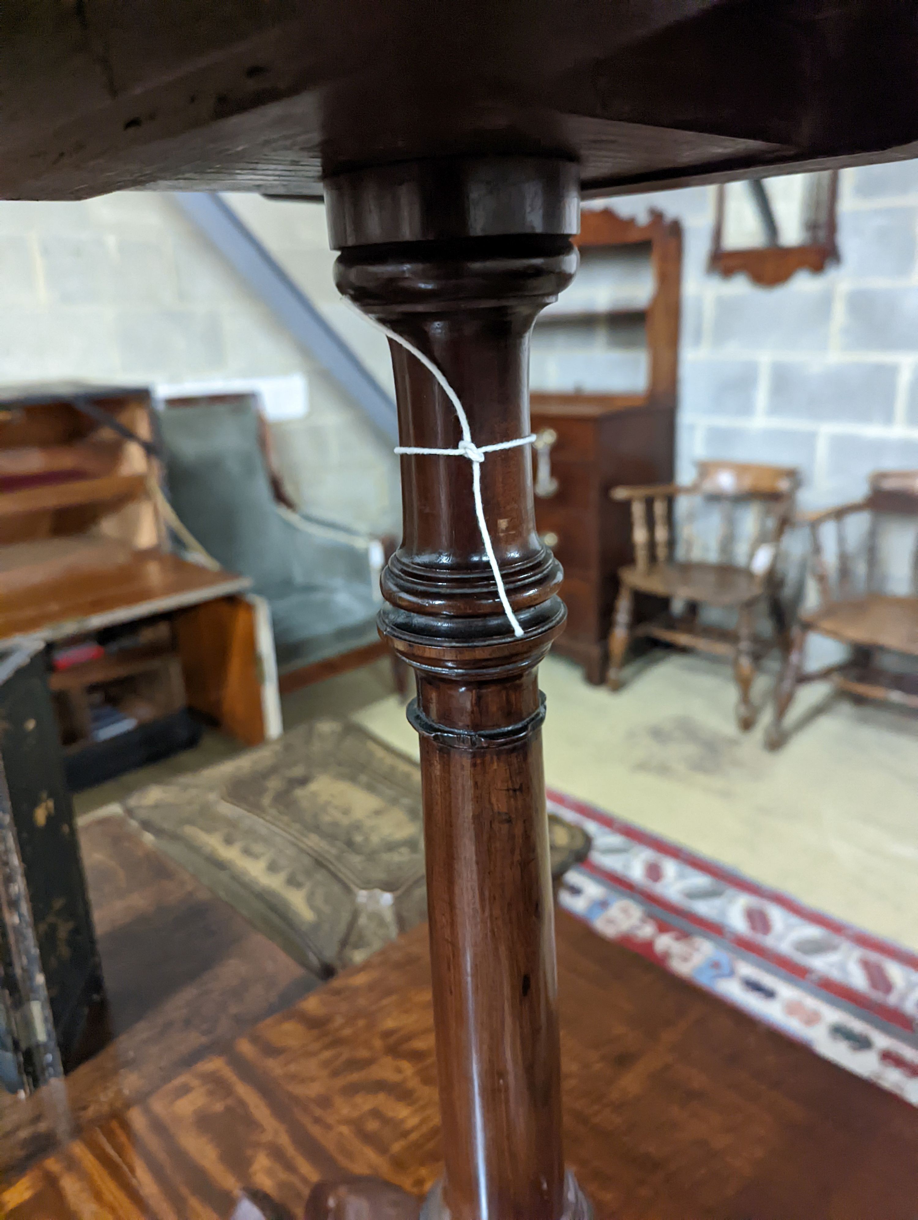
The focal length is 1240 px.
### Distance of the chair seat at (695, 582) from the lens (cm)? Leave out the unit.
396.9

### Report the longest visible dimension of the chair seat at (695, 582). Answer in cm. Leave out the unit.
46.0

